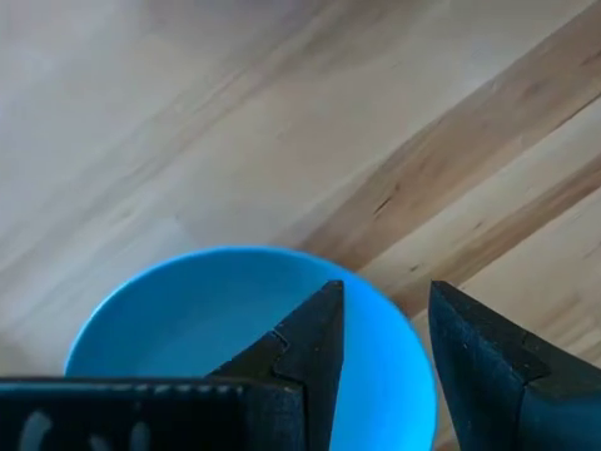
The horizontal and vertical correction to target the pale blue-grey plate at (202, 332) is 96 mm left and 77 mm down.
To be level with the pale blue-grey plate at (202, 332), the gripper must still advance 96 mm.
